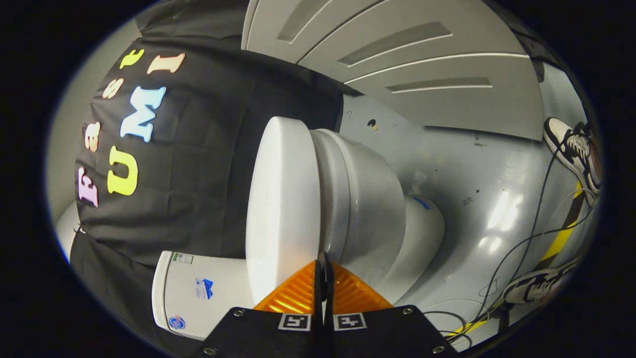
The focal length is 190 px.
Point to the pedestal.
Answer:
(423, 229)

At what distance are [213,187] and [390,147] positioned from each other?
40.46 inches

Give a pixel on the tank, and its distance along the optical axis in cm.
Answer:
(199,293), 31.1 cm

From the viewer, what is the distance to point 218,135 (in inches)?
39.25

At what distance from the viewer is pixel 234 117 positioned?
102.3 cm

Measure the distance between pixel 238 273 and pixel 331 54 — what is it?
0.660 m

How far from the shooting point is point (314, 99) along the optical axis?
124.4cm

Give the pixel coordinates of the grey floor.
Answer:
(472,170)

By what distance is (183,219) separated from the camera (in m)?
0.941

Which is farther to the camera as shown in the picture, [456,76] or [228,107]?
[228,107]

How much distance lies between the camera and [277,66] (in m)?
1.021

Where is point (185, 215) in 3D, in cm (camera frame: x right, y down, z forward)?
(-84.7, 26.5, 94.8)

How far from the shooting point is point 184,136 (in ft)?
2.954

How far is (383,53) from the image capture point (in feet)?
0.734

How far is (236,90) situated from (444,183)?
125.0 centimetres

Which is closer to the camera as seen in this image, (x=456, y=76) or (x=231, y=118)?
(x=456, y=76)

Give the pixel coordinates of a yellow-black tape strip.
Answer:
(560, 237)

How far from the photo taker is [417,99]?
0.360 metres

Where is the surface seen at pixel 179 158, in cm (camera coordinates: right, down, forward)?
(-84.9, -14.1, 90.6)

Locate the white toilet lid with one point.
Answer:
[283, 199]

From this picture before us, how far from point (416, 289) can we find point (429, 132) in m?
0.698

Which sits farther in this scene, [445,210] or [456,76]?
[445,210]
